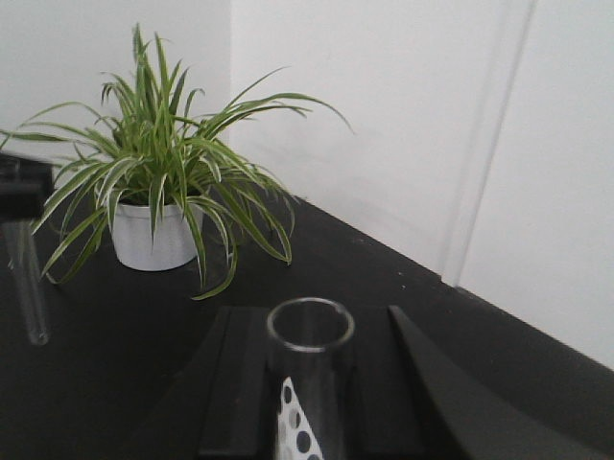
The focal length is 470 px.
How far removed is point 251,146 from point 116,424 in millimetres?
809

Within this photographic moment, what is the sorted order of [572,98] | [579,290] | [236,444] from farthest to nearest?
[579,290], [572,98], [236,444]

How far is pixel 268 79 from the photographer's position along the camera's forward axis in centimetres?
110.3

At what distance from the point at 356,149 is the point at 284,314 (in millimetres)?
847

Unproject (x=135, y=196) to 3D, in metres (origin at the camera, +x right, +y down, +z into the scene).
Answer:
(-0.260, -0.025, 0.730)

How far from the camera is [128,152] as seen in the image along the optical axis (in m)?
0.738

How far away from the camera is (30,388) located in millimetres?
556

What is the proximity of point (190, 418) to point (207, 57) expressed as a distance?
46.41 inches

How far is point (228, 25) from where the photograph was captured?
1.166m

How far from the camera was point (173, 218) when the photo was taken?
0.747 metres

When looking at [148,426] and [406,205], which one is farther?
[406,205]

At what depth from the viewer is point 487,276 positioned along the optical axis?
782 millimetres

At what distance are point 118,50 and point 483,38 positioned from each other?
2.421 ft

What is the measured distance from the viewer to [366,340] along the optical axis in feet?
0.346

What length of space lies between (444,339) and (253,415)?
66.4 cm

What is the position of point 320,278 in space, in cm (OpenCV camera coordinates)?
(2.7, 11.2, 81.3)

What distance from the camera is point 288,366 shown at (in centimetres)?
9.6

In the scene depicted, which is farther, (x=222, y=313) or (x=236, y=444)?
(x=222, y=313)

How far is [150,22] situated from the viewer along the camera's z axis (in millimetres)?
1041

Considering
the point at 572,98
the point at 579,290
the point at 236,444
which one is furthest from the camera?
the point at 579,290

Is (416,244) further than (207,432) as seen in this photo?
Yes

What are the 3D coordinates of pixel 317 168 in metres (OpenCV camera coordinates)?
(0.026, -0.100, 1.044)

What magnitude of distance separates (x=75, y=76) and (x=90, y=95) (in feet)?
0.160
